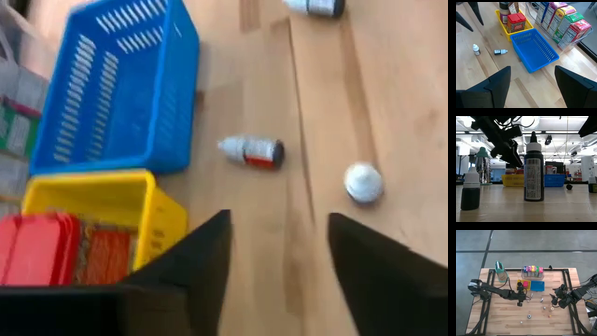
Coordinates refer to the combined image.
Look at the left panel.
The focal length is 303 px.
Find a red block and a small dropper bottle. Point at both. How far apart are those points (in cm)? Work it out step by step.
Red block: at (31, 249), depth ≈ 15.5 cm
Small dropper bottle: at (252, 152), depth ≈ 19.9 cm
Difference across the image ≈ 12.5 cm
Depth difference = 19.9 - 15.5 = 4.4 cm
Distance = √(difference across the image² + depth difference²) = √(12.5² + 4.4²) = 13.3 cm
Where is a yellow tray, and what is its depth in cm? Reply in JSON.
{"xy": [158, 214], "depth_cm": 18.5}
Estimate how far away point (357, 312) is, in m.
0.083
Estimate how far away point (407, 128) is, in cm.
18.1
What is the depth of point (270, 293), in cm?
18.5
